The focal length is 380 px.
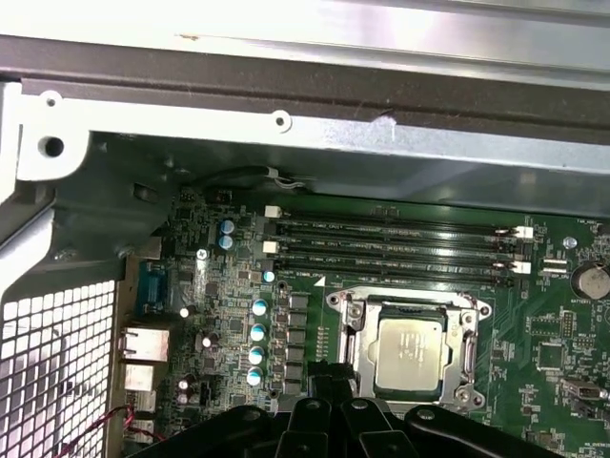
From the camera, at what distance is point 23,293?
0.124 m

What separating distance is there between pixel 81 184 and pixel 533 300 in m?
0.250

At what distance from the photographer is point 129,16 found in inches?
9.98

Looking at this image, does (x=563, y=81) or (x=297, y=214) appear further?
(x=563, y=81)

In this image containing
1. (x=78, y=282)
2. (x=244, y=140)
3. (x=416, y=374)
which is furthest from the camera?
(x=416, y=374)

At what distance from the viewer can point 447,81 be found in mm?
82

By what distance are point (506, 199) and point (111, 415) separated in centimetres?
23.3

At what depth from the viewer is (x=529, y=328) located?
0.768ft

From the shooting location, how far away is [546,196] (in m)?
0.180

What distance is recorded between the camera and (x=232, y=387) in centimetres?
22.8

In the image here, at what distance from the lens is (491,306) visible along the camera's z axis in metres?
0.234

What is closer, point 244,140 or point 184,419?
point 244,140

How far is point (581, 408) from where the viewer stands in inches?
9.07

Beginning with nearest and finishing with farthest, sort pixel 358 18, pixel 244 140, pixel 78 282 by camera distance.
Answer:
pixel 244 140, pixel 78 282, pixel 358 18

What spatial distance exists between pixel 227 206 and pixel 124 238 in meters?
0.083

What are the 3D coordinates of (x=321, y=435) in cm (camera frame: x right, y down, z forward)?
(0.4, 4.8, 8.9)

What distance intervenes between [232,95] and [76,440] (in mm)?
170

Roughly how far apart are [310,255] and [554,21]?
0.778 ft

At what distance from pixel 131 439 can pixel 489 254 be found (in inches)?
9.33

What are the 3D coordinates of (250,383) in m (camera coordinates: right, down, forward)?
(-0.032, 0.087, 0.220)

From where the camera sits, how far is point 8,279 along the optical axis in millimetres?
96

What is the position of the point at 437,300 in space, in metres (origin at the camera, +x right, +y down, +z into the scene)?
(0.081, 0.040, 0.230)

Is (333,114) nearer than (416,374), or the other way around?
(333,114)
